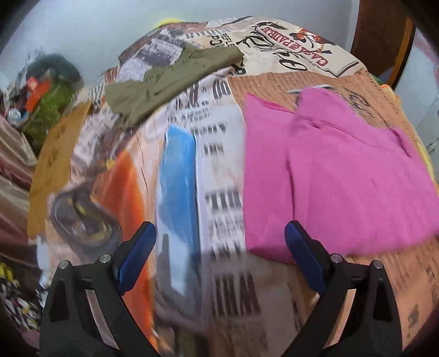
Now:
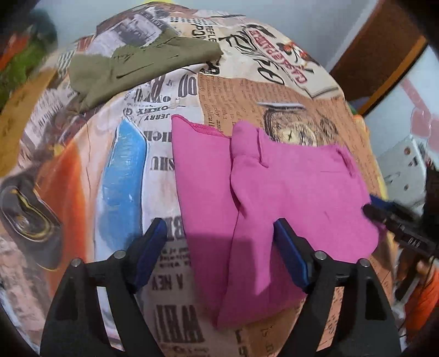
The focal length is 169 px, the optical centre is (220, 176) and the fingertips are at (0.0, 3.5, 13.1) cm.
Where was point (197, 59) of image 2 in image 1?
[222, 64]
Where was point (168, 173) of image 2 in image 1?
[218, 157]
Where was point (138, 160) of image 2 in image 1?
[189, 153]
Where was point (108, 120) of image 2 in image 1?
[155, 128]
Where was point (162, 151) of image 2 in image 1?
[210, 142]
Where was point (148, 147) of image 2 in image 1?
[197, 141]
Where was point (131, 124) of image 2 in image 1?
[178, 127]
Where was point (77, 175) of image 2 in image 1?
[133, 178]
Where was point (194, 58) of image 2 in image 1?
[220, 64]
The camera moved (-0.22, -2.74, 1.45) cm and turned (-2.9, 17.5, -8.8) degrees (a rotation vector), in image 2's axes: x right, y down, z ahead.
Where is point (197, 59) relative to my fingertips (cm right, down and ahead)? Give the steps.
Same point in image 1: (222, 64)
Lens distortion: too large to triangulate
Depth by eye ≈ 23.8 cm
Right of the camera ≈ -4.0 cm
Down from the camera ≈ -20.2 cm
Offset = (right, down, depth) - fingertips = (-4.0, -20.2, 23.8) - (0.0, 3.5, 13.1) = (-4.0, -23.7, 10.7) cm
If I closed now, would that point be between the fingertips? no
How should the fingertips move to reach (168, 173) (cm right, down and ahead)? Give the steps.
Same point in image 1: (218, 157)
Lens distortion: small
Without the rotation = (218, 157) rotated by (2.9, -17.5, 8.8) degrees = (168, 143)
Parallax in y = 143 - 173 = -30 px
Pixels from centre = 143 - 176 = -33 px
Depth = (focal length * move down - pixels from centre * move ahead) / parallax = (169 * (-2.74) - (-33) * 1.45) / (-30) = (-463.06 - (-47.85)) / (-30) = -415.21 / (-30) = 13.8 cm
Right of the camera ≈ -4.4 cm
Down from the camera ≈ -0.3 cm
Offset = (right, down, depth) - fingertips = (-4.4, -0.3, 13.8) - (0.0, 3.5, 13.1) = (-4.4, -3.8, 0.7) cm
If I closed now, would that point be between the fingertips? no
